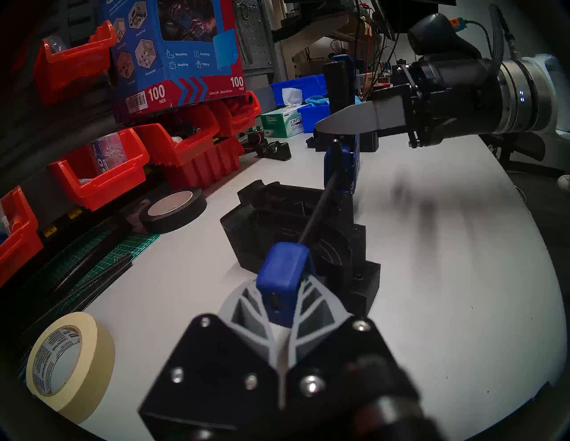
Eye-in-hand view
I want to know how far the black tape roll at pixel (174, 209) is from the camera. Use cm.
32.7 centimetres.
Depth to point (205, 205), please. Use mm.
357 millimetres.
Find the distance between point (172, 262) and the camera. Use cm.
25.2 centimetres.
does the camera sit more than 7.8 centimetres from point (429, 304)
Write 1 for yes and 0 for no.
1
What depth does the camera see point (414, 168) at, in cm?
32.3 centimetres.
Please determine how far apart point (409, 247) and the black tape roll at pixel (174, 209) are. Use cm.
32.1 centimetres.
